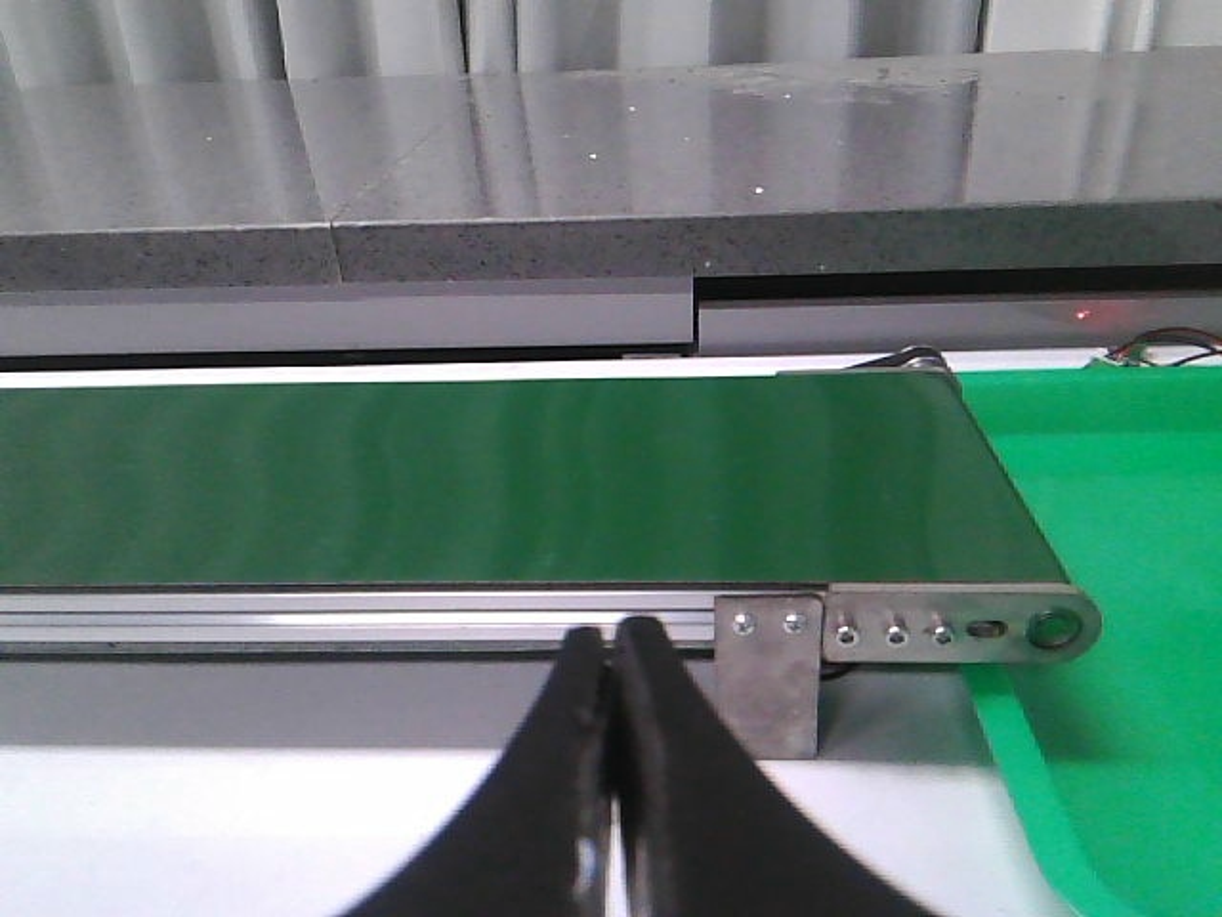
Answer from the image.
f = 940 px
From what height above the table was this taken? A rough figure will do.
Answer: 257mm
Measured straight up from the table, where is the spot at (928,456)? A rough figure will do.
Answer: 70mm
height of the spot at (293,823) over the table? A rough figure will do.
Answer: 0mm
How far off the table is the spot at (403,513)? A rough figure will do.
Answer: 70mm
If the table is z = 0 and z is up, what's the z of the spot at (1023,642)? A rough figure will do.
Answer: 54mm
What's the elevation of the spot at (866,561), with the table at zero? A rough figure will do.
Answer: 71mm
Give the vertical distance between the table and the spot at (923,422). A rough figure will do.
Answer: 70mm
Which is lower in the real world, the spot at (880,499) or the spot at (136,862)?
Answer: the spot at (136,862)
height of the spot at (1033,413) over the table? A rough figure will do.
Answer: 15mm
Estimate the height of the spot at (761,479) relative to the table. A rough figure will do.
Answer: 71mm
